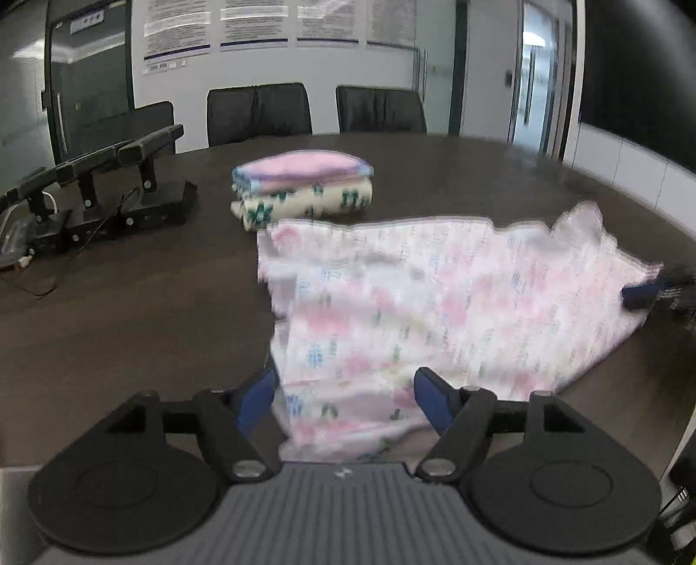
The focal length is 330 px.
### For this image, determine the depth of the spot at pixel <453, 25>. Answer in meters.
2.667

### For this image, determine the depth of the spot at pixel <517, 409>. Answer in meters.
0.085

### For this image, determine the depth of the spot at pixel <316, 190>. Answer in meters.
0.395

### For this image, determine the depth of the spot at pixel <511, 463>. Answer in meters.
0.056

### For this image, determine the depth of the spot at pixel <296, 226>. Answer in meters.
0.318

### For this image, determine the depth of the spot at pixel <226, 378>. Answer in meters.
0.212

